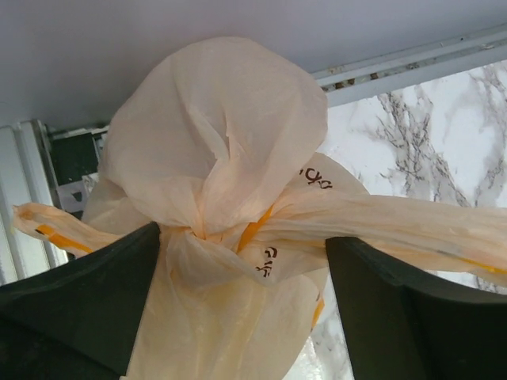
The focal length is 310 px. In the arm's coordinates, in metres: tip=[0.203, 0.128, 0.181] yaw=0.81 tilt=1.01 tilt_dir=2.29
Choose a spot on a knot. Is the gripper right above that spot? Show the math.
Knot: at (195, 229)
Where the gripper would land: (242, 232)
Offset right in the picture ≈ -0.023 m
Offset up in the picture ≈ 0.001 m
Picture right, in the arm's axes = (cos(yaw), sin(yaw)) = (cos(0.81), sin(0.81)) = (0.689, 0.724)
Picture up, in the arm's axes = (-sin(yaw), cos(yaw)) = (-0.724, 0.689)
Move = offset right × picture right + offset up × picture up = -0.023 × (0.689, 0.724) + 0.001 × (-0.724, 0.689) = (-0.017, -0.016) m
Goal = tip + move = (0.203, 0.128) + (-0.017, -0.016) = (0.186, 0.112) m
Distance to move = √((-0.017)² + (-0.016)²) = 0.023 m
Lined up (within 0.02 m)? 0.023 ≥ 0.02, so no
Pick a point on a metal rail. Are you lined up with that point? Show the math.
Metal rail: at (412, 63)
Where the gripper would land: (242, 232)
Offset right in the picture ≈ 0.229 m
Offset up in the picture ≈ 0.207 m
Picture right, in the arm's axes = (cos(yaw), sin(yaw)) = (cos(0.81), sin(0.81)) = (0.689, 0.724)
Picture up, in the arm's axes = (-sin(yaw), cos(yaw)) = (-0.724, 0.689)
Move = offset right × picture right + offset up × picture up = 0.229 × (0.689, 0.724) + 0.207 × (-0.724, 0.689) = (0.008, 0.308) m
Goal = tip + move = (0.203, 0.128) + (0.008, 0.308) = (0.211, 0.436) m
Distance to move = √(0.008² + 0.308²) = 0.308 m
Lined up (within 0.02 m)? 0.308 ≥ 0.02, so no
